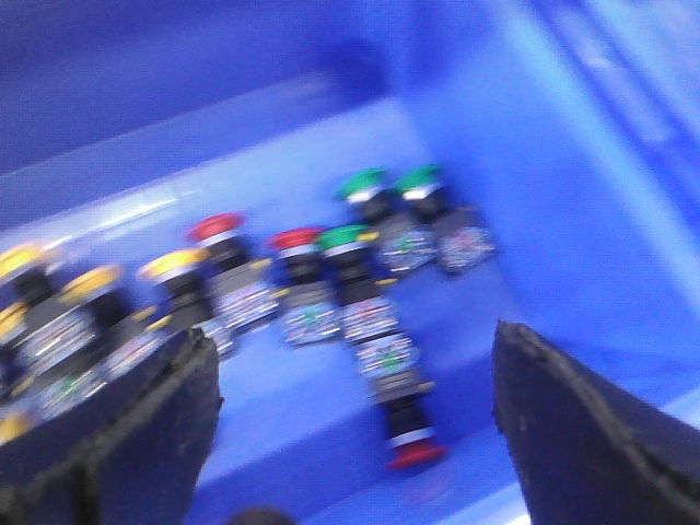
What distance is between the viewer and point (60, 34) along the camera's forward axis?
306 millimetres

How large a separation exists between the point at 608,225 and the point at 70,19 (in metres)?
0.303

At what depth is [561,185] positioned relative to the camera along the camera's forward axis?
0.905ft

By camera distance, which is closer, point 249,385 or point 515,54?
point 515,54

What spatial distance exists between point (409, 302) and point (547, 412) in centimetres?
28.6

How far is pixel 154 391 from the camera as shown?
0.085 meters

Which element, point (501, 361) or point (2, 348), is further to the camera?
point (2, 348)

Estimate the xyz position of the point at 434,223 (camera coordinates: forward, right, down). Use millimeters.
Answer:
(367, 57, -10)

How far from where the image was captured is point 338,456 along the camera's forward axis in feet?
1.121

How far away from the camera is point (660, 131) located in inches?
10.58

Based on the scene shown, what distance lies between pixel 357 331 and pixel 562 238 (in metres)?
0.135

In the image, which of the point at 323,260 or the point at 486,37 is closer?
the point at 486,37

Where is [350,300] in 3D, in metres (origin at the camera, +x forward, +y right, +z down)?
(0.346, 0.000, 0.040)

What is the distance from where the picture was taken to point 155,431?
0.276 ft

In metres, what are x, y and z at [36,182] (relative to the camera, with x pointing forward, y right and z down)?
(0.391, -0.227, -0.041)

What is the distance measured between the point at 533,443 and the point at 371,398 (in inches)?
10.46

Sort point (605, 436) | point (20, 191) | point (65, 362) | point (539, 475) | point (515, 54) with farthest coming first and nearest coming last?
point (20, 191)
point (65, 362)
point (515, 54)
point (539, 475)
point (605, 436)

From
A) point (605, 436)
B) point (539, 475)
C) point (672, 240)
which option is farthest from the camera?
point (672, 240)

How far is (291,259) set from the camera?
0.355 m

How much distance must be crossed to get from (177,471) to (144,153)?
13.74 inches

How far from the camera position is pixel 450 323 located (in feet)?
1.227

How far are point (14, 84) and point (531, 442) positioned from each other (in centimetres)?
34.9

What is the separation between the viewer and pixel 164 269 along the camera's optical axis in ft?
1.150
